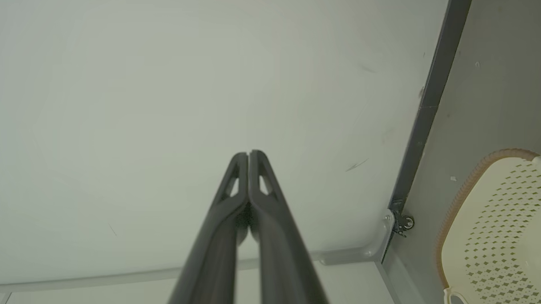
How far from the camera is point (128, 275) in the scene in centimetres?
82.0

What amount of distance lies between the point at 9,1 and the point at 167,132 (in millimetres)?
337

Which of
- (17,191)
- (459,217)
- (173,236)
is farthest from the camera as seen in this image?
(173,236)

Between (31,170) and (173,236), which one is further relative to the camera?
(173,236)

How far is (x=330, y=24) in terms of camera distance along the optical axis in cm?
51.4

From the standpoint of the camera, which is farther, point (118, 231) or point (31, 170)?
point (118, 231)

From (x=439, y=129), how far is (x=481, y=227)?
10.65 inches

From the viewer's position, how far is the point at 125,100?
517mm

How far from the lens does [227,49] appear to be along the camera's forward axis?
19.68 inches

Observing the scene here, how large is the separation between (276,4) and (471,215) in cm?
44.8

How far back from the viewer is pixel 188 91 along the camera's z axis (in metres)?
0.531

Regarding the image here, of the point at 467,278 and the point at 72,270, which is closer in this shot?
the point at 467,278

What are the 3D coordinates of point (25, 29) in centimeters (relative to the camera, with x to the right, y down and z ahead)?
(-40.5, -20.6, 41.4)

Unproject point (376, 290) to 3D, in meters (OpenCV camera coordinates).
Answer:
(0.292, 0.383, 0.819)

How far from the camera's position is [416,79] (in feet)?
2.033

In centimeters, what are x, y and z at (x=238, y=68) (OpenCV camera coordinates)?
(-5.9, -15.5, 52.5)

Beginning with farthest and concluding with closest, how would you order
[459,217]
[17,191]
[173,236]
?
[173,236], [17,191], [459,217]

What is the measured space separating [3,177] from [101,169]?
0.753 feet

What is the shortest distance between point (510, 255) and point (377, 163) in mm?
308

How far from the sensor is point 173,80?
513 mm

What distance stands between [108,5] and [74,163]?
35.3cm

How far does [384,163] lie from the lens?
2.443 ft

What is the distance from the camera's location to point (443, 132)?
66.9 centimetres
